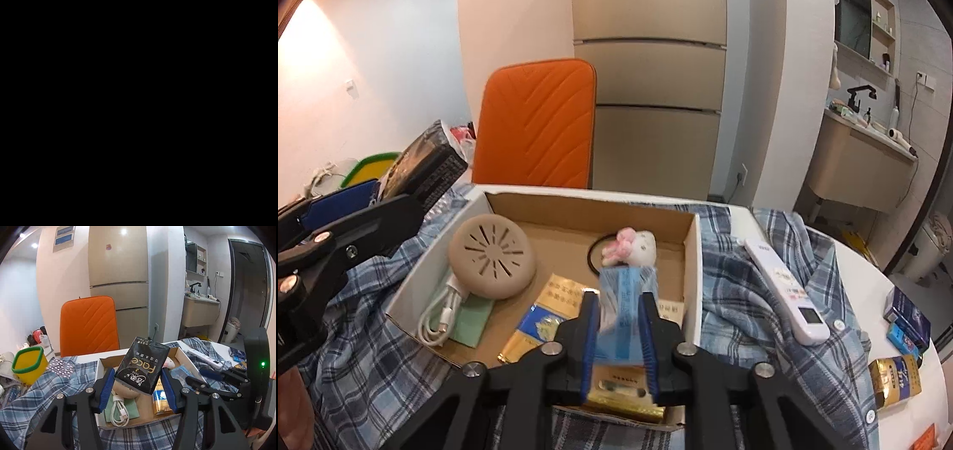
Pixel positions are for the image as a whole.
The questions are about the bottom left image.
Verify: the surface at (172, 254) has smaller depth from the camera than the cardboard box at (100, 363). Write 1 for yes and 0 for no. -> 0
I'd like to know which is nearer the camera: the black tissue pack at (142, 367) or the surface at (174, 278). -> the black tissue pack at (142, 367)
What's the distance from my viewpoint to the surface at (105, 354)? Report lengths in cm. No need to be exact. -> 36 cm
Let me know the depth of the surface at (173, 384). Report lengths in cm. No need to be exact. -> 9 cm
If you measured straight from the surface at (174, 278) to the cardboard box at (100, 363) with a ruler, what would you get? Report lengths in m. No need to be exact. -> 1.13 m
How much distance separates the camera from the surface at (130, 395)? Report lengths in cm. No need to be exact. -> 20 cm
